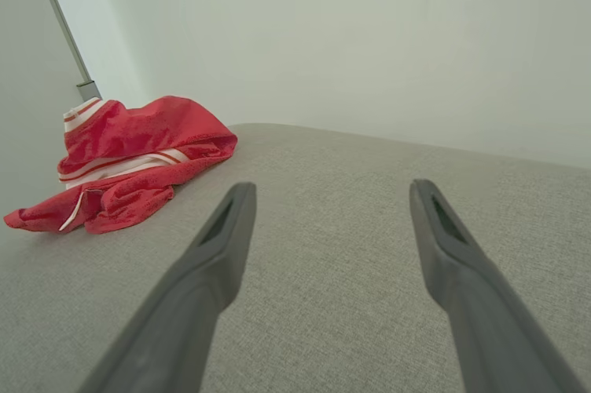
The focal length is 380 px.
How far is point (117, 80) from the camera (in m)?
1.08
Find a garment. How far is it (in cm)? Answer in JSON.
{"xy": [133, 146], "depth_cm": 41.1}
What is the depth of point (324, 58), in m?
0.69
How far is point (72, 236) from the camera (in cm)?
38.4
